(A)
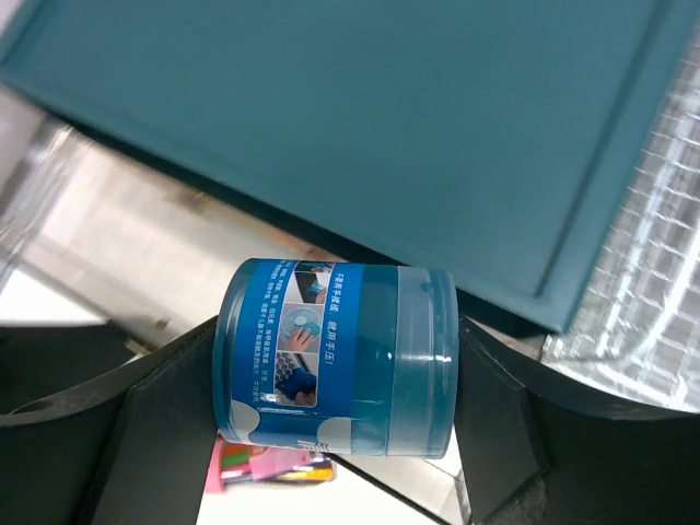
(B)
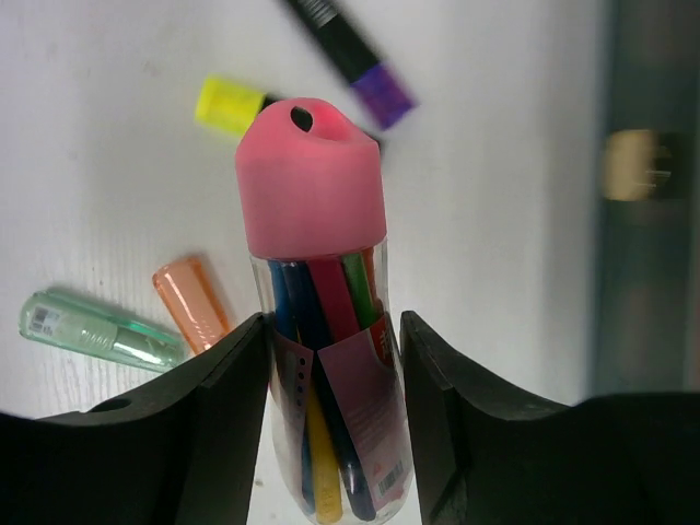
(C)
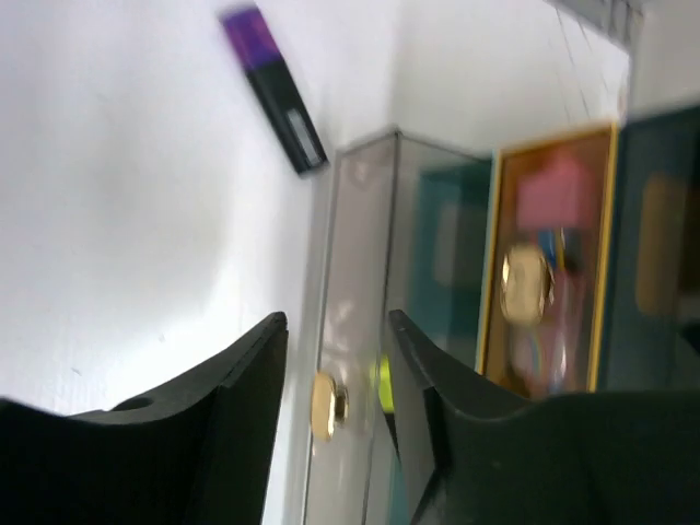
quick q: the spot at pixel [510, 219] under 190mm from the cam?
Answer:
No
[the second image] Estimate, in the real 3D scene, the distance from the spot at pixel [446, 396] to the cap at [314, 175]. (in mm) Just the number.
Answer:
64
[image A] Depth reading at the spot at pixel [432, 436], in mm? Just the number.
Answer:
113
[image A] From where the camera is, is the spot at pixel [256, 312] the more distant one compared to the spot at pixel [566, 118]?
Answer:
No
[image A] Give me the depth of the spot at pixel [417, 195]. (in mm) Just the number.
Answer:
180
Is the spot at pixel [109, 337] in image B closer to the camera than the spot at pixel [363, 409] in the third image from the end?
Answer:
No
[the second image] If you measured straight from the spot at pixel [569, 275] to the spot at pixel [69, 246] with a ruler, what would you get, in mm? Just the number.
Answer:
309
